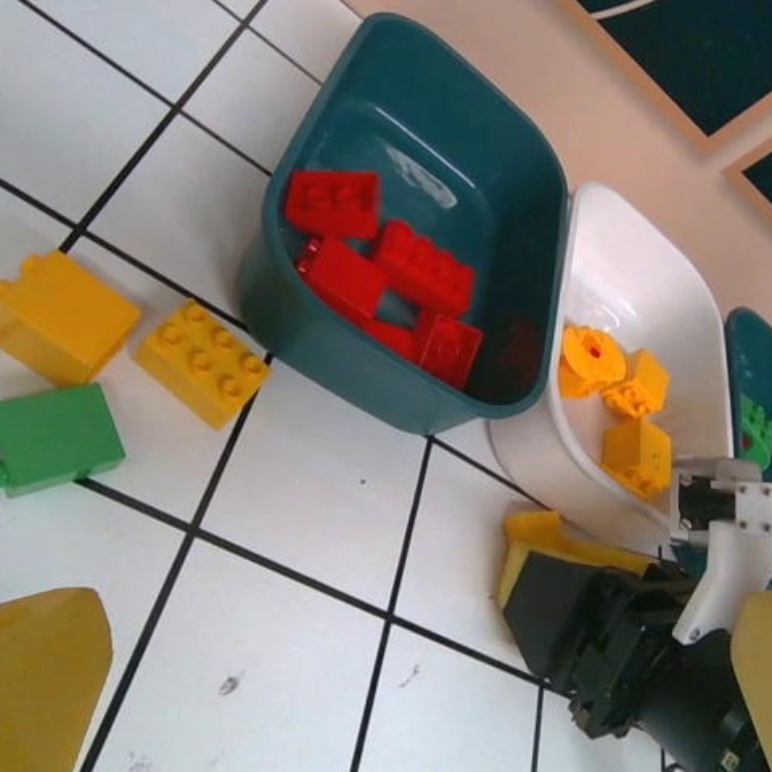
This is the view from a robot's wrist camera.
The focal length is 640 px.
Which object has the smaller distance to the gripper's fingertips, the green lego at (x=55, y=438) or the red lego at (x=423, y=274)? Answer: green lego
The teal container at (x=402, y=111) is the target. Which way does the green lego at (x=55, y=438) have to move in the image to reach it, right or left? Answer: right
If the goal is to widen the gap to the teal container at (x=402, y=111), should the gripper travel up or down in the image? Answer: down
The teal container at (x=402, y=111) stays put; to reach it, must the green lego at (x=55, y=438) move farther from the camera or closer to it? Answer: farther
